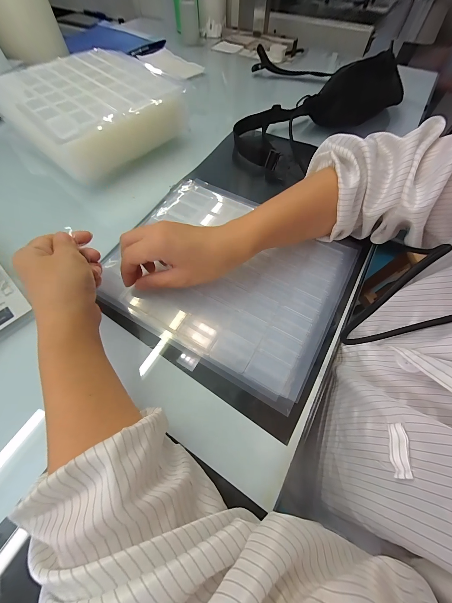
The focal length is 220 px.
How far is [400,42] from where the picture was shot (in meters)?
1.114

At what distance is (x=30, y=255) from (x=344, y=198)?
31.1 cm

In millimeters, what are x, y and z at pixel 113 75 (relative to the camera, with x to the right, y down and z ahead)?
(-207, -411, 426)

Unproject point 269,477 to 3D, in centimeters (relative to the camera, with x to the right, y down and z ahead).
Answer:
(4.0, 16.1, 19.8)

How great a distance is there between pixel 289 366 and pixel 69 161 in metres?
0.432

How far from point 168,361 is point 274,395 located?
0.120 m

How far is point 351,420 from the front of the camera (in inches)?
8.04

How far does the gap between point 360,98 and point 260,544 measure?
0.677m

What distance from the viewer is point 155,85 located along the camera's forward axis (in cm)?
40.3

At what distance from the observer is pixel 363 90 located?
46.2 centimetres

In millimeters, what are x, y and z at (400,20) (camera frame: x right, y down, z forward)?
(747, -1196, 1032)

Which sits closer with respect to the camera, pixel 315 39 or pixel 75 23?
pixel 315 39

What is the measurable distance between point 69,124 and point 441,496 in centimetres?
53.9

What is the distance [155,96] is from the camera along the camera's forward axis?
1.280ft

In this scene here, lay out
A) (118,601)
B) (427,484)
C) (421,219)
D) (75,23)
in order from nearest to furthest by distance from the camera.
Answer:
(118,601)
(427,484)
(421,219)
(75,23)

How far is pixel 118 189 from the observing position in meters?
0.444

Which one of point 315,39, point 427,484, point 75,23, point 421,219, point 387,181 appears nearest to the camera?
point 427,484

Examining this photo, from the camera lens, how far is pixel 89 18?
1243mm

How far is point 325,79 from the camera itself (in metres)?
0.643

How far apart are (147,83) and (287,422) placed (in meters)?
0.566

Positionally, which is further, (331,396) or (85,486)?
(331,396)

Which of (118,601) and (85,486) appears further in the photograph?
(85,486)

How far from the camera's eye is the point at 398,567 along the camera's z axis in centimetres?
10.9
